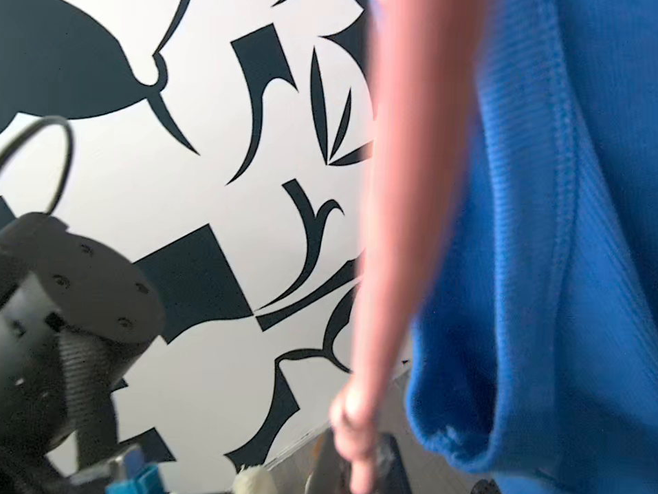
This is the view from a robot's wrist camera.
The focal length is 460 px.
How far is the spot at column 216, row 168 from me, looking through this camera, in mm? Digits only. 563
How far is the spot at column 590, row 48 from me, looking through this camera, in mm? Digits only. 106
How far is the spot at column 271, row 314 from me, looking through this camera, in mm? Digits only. 647
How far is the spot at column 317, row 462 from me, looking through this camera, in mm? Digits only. 89
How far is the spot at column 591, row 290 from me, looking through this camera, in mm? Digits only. 122
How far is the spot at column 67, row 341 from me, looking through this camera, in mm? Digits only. 178
